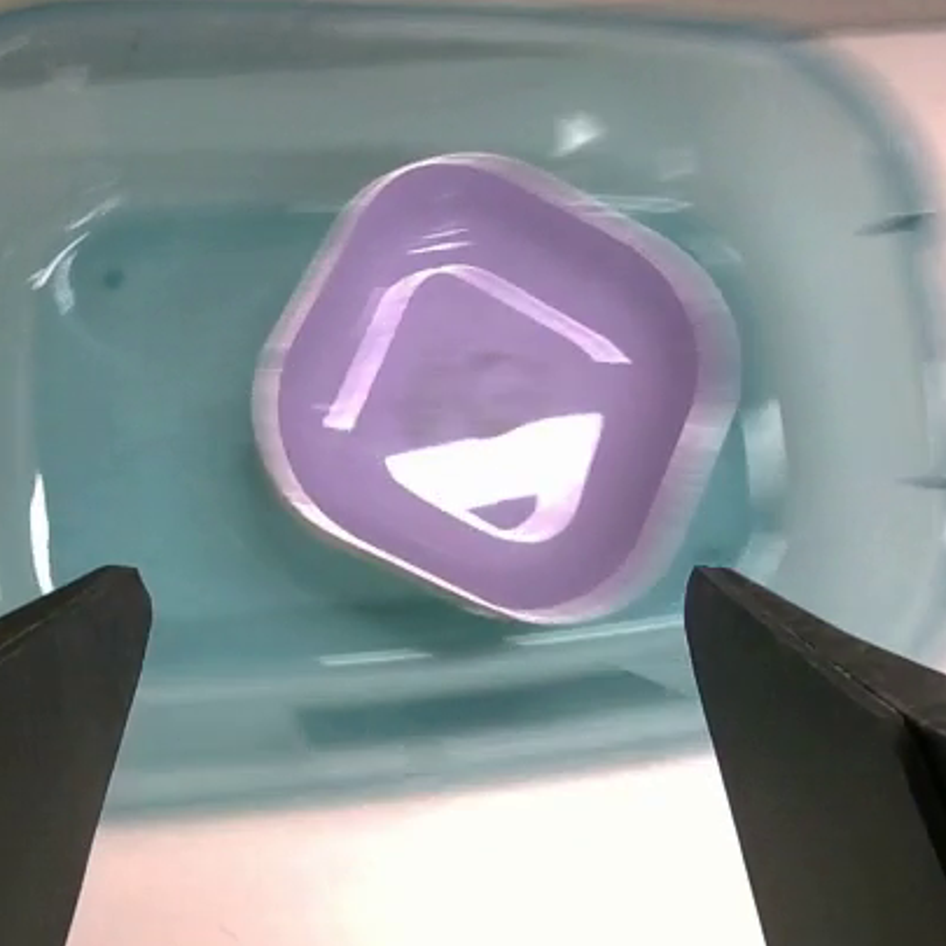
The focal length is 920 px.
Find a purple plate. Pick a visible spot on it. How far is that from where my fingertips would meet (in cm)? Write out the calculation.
Where the fingertips would meet: pixel (412, 587), depth ≈ 14.9 cm
Purple plate: pixel (496, 391), depth ≈ 33.6 cm
Ahead = object depth − fingertip depth = 33.6 − 14.9 = 18.7 cm
Right of the fingertips ≈ 2.4 cm
Down from the fingertips ≈ -5.1 cm
Total distance = √(ahead² + right² + down²) = √(18.7² + 2.4² + (-5.1)²) = 19.5 cm
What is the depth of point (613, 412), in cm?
33.4
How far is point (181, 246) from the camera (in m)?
0.362
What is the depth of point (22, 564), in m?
0.331
